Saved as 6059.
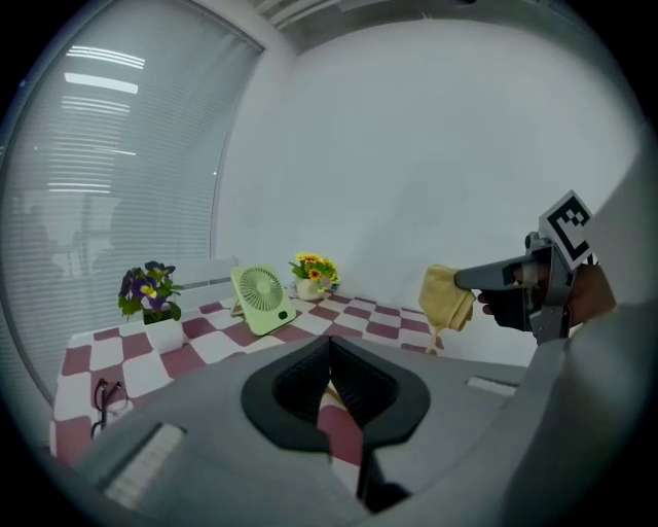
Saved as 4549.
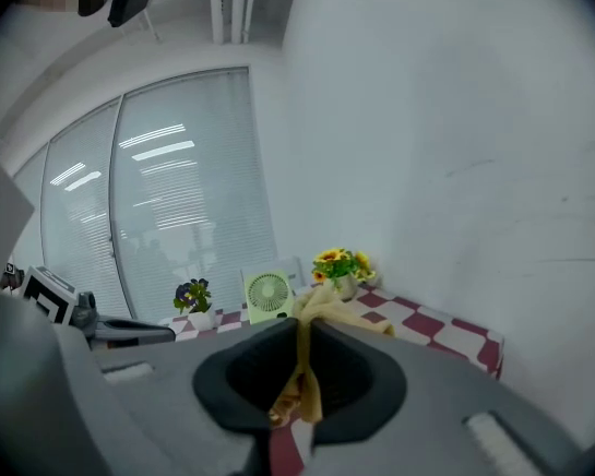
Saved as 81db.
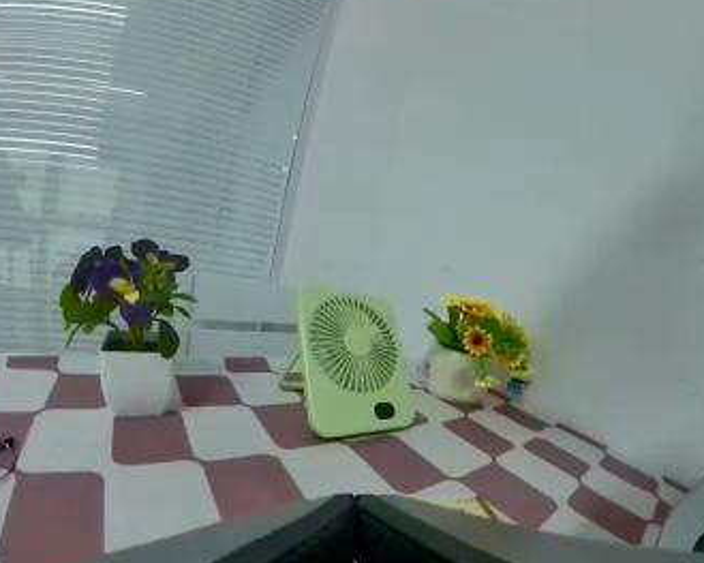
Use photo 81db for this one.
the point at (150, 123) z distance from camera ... 66.7 cm
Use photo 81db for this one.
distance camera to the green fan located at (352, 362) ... 33.2 cm
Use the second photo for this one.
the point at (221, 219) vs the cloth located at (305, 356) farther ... The point at (221, 219)
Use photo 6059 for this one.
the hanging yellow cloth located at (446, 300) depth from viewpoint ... 18.5 cm
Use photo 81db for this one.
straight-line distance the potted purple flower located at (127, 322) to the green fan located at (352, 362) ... 21.6 cm
